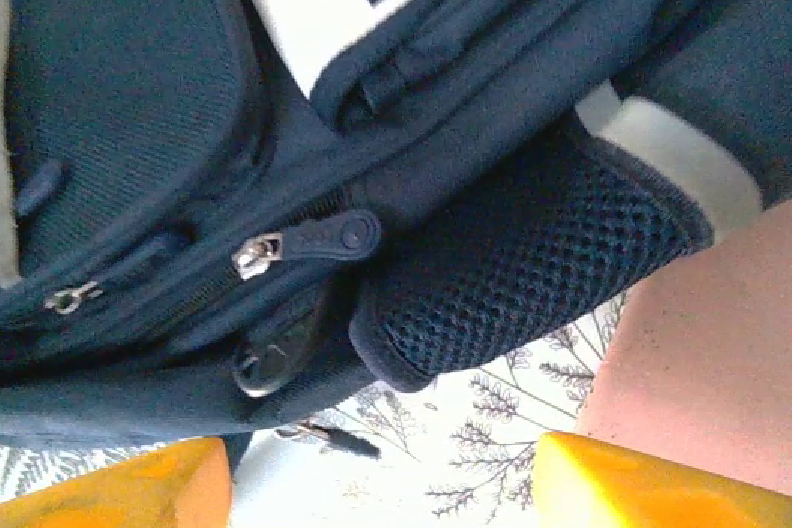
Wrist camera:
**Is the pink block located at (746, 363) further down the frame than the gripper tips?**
No.

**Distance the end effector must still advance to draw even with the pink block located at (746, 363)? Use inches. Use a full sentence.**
In the gripper's forward direction, the gap from the tips to the pink block located at (746, 363) measures 2.8 inches.

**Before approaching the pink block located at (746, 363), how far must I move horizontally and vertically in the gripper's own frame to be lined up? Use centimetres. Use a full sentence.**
It's 10.9 centimetres right and 3.4 centimetres down in the gripper's frame.

